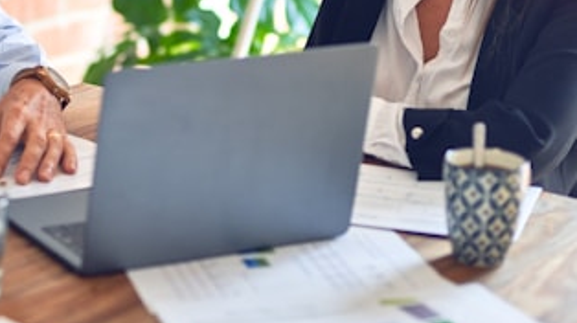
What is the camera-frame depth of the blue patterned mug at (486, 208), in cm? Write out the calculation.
Edge pixels: (486, 148), (486, 269)
Actual span across the line of sight ≈ 10.7 cm
Span in the image = 269 - 148 = 121 px
Focal length ≈ 2020 px
Distance from the camera = focal length * actual span / span in the image = 2020 * 10.7 / 121 = 178.6 cm
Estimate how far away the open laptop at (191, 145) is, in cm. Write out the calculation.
Edge pixels: (8, 203), (362, 154)
Actual span across the line of sight ≈ 30.5 cm
Span in the image = sqrt((362 - 8)^2 + (203 - 154)^2) = 357 px
Distance from the camera = focal length * actual span / span in the image = 2020 * 30.5 / 357 = 172.6 cm
